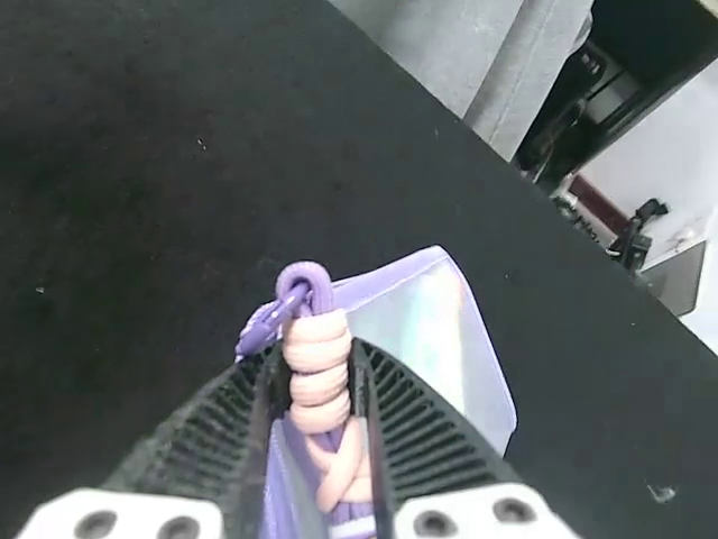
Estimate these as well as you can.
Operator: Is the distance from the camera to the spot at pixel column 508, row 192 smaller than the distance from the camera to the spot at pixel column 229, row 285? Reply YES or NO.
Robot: NO
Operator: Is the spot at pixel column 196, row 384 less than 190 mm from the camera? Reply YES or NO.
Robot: NO
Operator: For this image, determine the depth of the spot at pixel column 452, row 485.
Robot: 84 mm
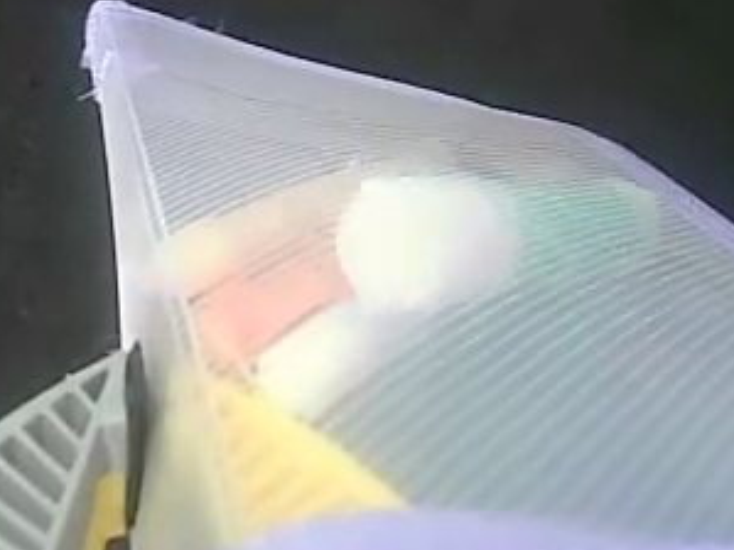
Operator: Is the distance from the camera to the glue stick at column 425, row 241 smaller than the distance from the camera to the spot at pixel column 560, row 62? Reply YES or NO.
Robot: YES
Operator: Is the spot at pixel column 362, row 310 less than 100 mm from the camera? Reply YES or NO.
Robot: NO
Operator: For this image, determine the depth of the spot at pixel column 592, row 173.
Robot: 284 mm
